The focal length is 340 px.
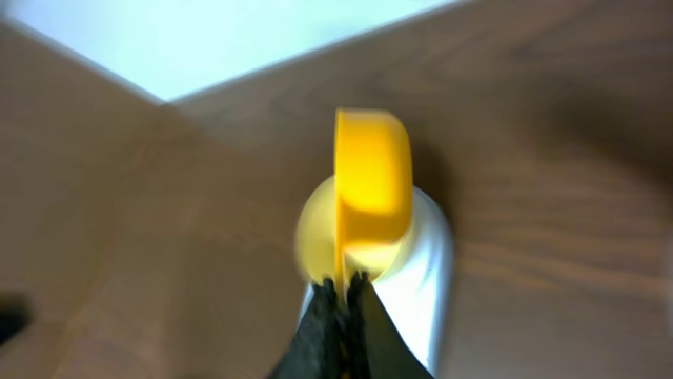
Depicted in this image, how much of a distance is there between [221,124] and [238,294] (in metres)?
0.38

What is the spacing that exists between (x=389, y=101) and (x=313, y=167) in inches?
5.57

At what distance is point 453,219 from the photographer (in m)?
0.35

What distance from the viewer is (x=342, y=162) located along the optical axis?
4.08 inches

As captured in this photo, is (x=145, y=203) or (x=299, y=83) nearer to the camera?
(x=299, y=83)

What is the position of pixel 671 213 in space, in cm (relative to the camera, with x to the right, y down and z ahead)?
(24.9, 1.9, 25.0)

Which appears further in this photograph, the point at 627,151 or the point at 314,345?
the point at 627,151

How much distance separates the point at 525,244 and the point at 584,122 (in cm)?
12.3

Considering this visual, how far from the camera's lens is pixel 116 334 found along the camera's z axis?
0.68 meters

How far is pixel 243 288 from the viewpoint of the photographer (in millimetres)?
500

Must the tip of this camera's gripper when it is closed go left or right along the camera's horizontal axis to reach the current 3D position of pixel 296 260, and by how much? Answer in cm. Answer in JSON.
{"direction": "left", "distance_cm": 5.0}

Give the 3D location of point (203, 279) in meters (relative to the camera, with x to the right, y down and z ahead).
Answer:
(-0.216, 0.152, 0.566)

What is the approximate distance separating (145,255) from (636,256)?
78.6 cm

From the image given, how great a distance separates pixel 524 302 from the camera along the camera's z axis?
28.6cm

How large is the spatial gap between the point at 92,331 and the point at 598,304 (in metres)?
0.91

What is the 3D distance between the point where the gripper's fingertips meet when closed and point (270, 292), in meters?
0.40

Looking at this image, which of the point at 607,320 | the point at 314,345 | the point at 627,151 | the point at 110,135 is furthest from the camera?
the point at 110,135

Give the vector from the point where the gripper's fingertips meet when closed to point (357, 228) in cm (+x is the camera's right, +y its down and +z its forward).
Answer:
(0.7, -2.3, 0.5)

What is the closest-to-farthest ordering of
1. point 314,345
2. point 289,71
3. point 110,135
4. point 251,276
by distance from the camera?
point 314,345 < point 251,276 < point 289,71 < point 110,135

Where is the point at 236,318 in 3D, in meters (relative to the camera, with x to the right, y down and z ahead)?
(-0.139, 0.187, 0.487)

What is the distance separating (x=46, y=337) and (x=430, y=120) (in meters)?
0.94

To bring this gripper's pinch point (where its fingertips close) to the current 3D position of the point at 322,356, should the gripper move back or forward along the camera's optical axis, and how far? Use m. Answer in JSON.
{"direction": "back", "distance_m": 0.034}

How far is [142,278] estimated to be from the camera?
0.69m

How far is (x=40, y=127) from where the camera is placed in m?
0.76

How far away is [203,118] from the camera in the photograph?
0.78 m

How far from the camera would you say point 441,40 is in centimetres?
44.0

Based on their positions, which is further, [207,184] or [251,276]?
[207,184]
